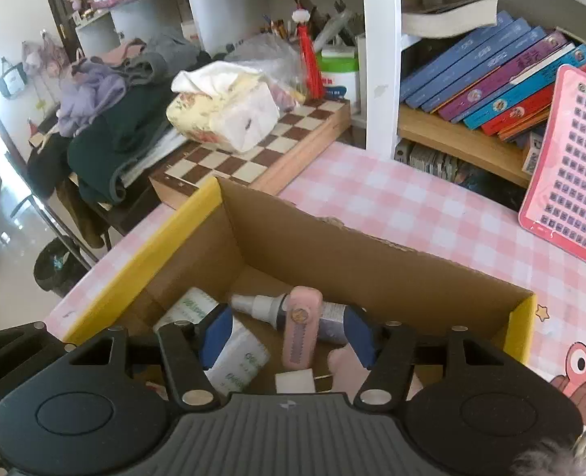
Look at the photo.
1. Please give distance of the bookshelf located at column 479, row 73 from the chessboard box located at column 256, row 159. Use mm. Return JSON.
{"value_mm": 322}
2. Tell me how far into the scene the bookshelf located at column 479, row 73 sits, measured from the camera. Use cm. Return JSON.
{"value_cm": 30.6}
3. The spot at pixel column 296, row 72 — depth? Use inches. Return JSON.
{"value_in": 16.3}
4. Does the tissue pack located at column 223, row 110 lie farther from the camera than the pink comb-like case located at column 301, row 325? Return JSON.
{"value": true}
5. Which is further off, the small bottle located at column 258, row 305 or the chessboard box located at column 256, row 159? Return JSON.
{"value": "chessboard box"}
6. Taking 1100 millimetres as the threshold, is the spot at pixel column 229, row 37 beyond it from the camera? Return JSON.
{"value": false}
